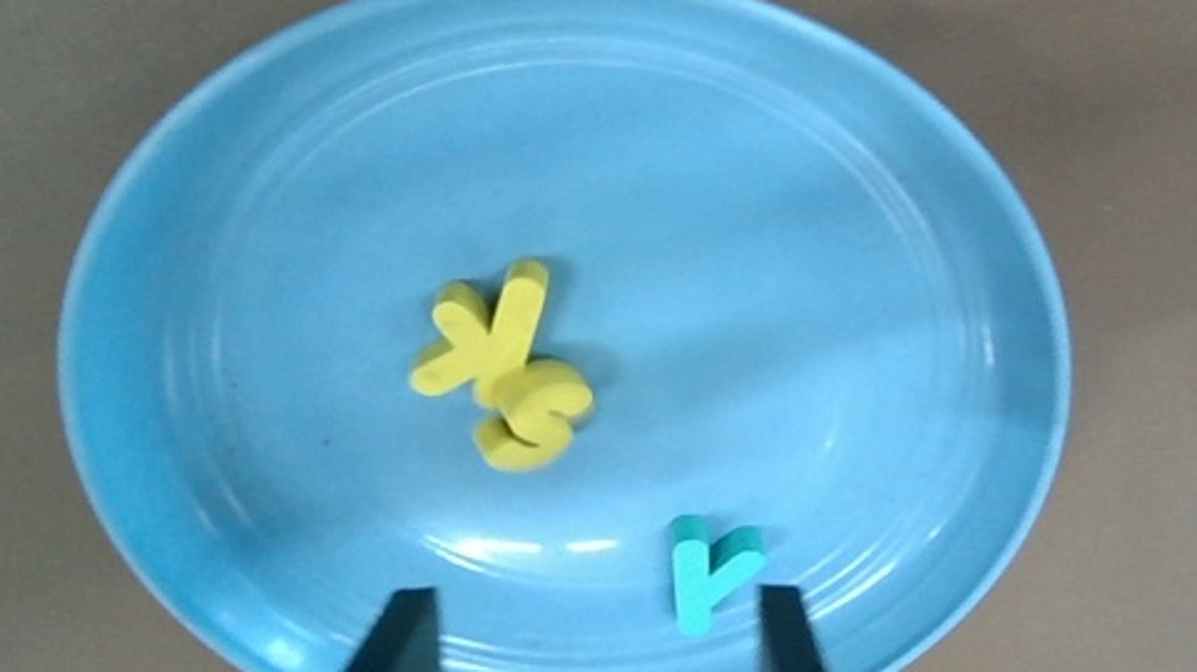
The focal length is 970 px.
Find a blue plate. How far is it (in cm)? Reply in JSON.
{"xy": [810, 314], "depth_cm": 20.0}
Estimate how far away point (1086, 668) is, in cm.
27.2
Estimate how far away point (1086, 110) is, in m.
0.188
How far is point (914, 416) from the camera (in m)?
0.211
